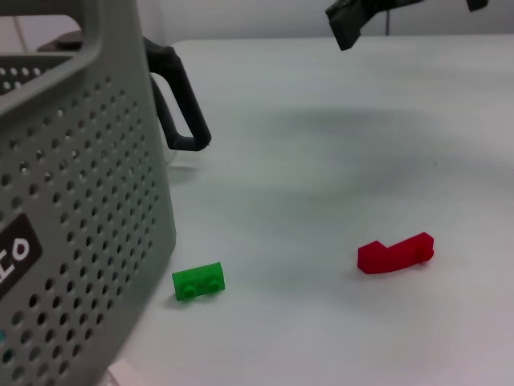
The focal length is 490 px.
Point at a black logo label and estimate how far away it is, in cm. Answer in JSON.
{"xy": [20, 247], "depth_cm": 19.1}
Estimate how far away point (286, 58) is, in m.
0.726
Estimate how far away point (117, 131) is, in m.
0.252
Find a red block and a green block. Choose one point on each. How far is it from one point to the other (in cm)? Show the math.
Red block: pixel (377, 259), depth ~ 31.0 cm
Green block: pixel (195, 281), depth ~ 30.5 cm
Gap in the image plane ~ 11.5 cm
Depth gap = 31.0 - 30.5 = 0.5 cm
Straight-line distance = sqrt(gap in the image plane**2 + depth gap**2) = sqrt(11.5**2 + 0.5**2) = 11.5 cm
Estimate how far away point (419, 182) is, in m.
0.403
